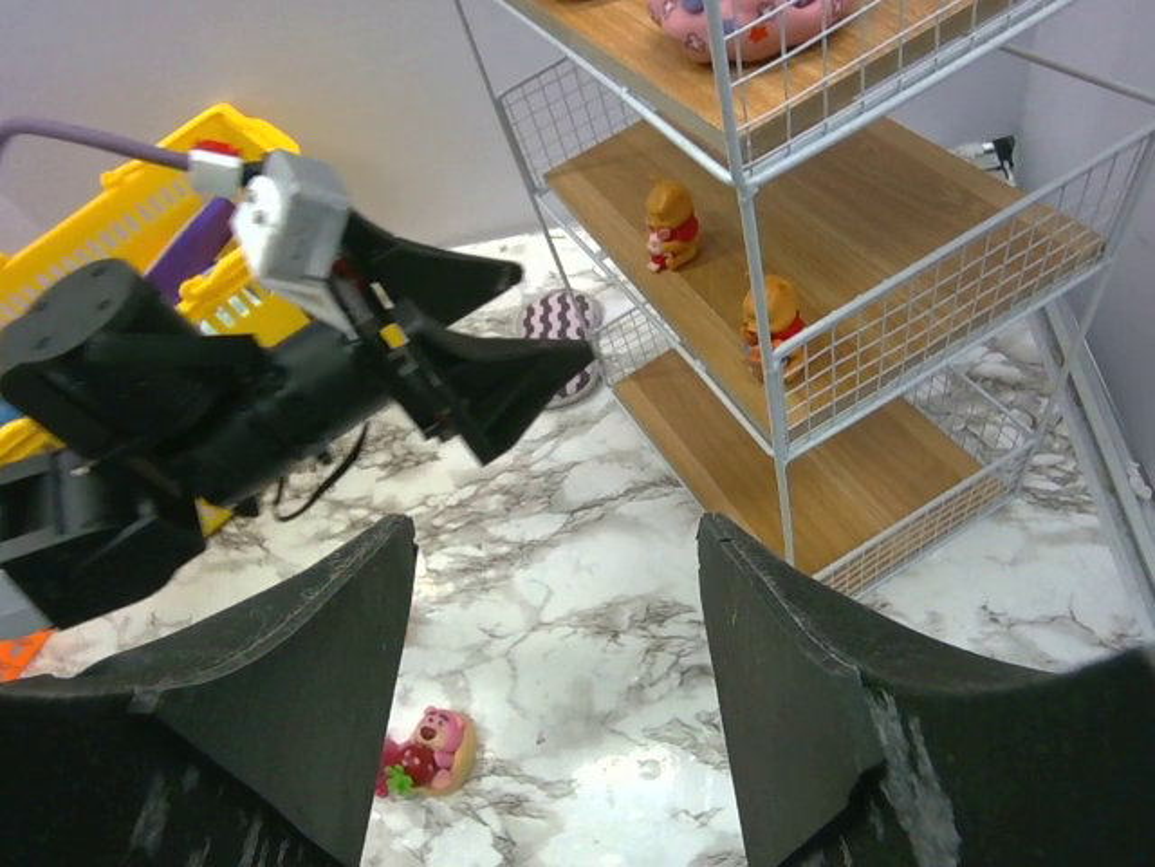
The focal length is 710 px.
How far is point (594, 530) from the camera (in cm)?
62.7
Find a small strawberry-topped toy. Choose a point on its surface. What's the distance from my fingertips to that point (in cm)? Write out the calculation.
Where the fingertips would meet: pixel (553, 531), depth ≈ 14.9 cm
Small strawberry-topped toy: pixel (435, 759), depth ≈ 51.6 cm
Forward = object depth - fingertip depth = 51.6 - 14.9 = 36.7 cm
Right of the fingertips ≈ -10.1 cm
Down from the fingertips ≈ 21.6 cm
Total distance = sqrt(forward^2 + right^2 + down^2) = sqrt(36.7^2 + (-10.1)^2 + 21.6^2) = 43.8 cm
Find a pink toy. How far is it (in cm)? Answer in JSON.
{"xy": [688, 31], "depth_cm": 21.1}
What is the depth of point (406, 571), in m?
0.14
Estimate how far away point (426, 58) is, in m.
0.73
